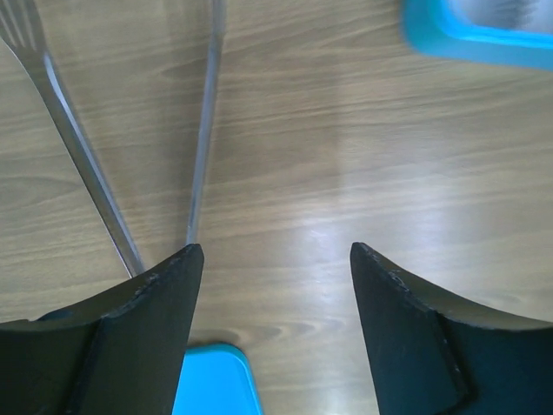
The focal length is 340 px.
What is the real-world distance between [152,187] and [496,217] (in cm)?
26.5

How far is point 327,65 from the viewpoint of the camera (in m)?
0.234

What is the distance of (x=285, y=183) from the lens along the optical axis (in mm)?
255

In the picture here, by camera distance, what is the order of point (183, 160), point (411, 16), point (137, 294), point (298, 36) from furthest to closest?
1. point (183, 160)
2. point (298, 36)
3. point (411, 16)
4. point (137, 294)

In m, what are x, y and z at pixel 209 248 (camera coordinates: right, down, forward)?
(-0.053, 0.032, 0.270)

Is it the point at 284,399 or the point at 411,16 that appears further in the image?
the point at 284,399

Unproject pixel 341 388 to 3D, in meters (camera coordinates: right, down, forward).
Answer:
(0.058, 0.162, 0.300)

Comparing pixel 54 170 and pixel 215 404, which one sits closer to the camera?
pixel 54 170

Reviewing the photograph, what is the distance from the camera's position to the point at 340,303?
27.9cm

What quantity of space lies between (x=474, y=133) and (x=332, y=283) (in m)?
0.154

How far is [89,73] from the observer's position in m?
0.240

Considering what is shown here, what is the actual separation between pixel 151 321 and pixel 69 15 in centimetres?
24.0

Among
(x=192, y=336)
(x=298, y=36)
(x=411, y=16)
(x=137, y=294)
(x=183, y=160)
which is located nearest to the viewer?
(x=137, y=294)

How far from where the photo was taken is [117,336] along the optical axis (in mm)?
72

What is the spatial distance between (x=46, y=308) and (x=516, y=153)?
0.396m

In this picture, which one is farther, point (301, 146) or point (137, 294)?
point (301, 146)

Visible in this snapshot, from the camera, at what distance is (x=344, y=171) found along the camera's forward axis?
252 millimetres

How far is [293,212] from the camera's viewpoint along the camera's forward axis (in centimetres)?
26.1

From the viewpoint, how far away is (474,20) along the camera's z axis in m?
0.219

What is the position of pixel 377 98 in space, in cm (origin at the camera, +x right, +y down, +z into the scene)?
(7.1, -7.6, 23.8)

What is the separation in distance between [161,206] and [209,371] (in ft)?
0.489

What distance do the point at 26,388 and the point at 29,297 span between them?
0.970 feet

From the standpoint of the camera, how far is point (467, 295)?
275 mm
